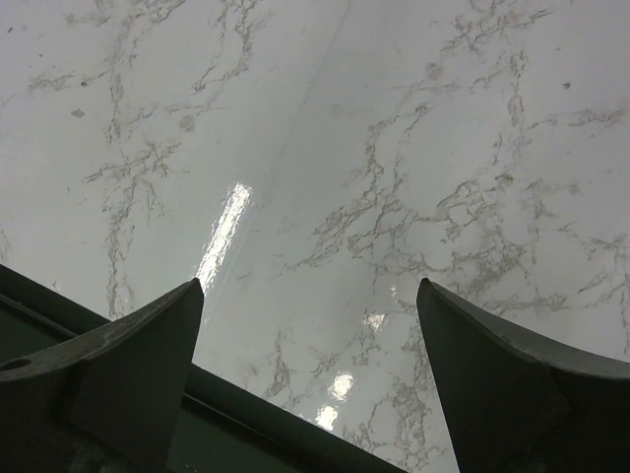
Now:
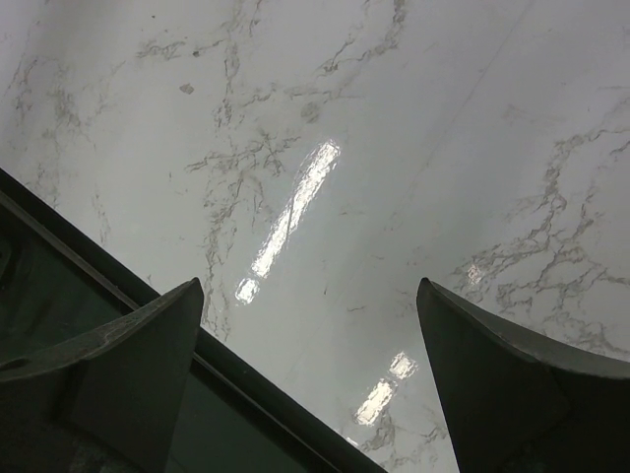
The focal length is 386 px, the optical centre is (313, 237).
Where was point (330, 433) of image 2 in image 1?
[236, 390]
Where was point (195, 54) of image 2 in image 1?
[83, 84]
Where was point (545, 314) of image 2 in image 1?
[384, 253]
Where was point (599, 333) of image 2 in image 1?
[421, 260]
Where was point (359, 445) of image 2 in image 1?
[262, 394]
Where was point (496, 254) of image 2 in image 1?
[342, 214]
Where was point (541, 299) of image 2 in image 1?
[379, 242]
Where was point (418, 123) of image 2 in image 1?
[272, 123]
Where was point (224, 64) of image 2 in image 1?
[110, 91]
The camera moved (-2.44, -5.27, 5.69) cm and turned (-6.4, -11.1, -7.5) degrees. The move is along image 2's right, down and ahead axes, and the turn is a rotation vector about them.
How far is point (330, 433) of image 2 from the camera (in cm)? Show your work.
In image 1: (236, 390)
Lens distortion: small
With the camera's turn undone = (236, 390) rotated by (6.4, 11.1, 7.5) degrees = (298, 333)
Disparity in y = 333 − 433 = -100 px
Pixels from centre = 333 − 237 = 96 px
Depth = (focal length × move down − pixels from centre × move ahead) / disparity = (386 × (-5.27) − 96 × 5.69) / (-100) = (-2034.22 − 546.24) / (-100) = -2580.46 / (-100) = 25.8 cm
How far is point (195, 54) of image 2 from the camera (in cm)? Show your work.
In image 1: (83, 84)
Lens distortion: small
With the camera's turn undone = (83, 84) rotated by (6.4, 11.1, 7.5) degrees = (189, 24)
Disparity in y = 24 − 54 = -30 px
Pixels from centre = 24 − 237 = -213 px
Depth = (focal length × move down − pixels from centre × move ahead) / disparity = (386 × (-5.27) − (-213) × 5.69) / (-30) = (-2034.22 − (-1211.97)) / (-30) = -822.25 / (-30) = 27.4 cm
